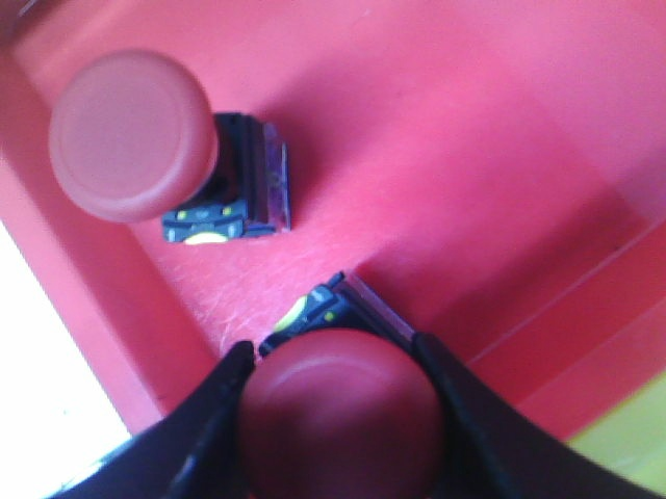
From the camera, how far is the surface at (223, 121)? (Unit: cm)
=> 14.6cm.
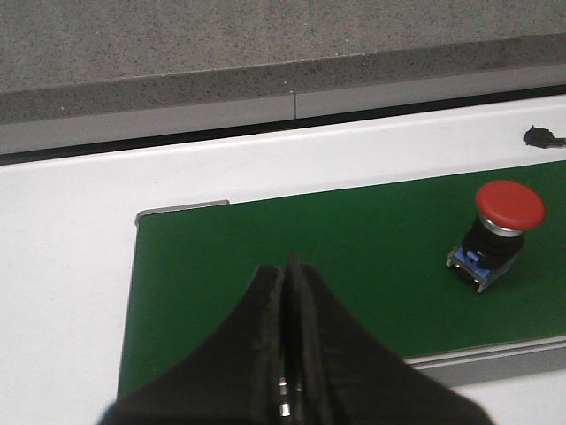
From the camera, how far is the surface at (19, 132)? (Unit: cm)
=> 49.7cm.
